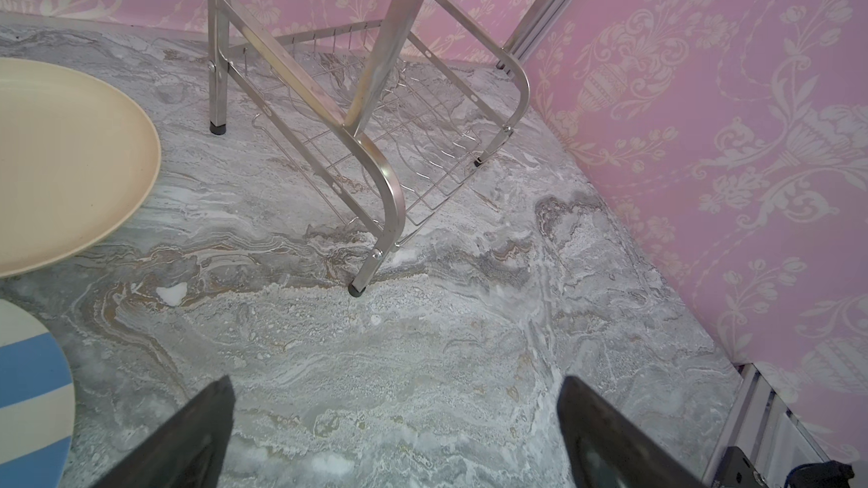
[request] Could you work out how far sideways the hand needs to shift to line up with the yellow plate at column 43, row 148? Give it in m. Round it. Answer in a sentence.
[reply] For the fingers to line up with the yellow plate, the hand should shift 0.30 m to the left.
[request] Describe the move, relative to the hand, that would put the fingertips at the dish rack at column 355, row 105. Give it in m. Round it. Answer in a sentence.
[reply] In the end effector's own frame, reaching the dish rack at column 355, row 105 takes a move of 0.02 m to the left, 0.04 m up and 0.17 m forward.
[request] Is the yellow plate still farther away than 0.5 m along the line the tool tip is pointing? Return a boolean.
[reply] false
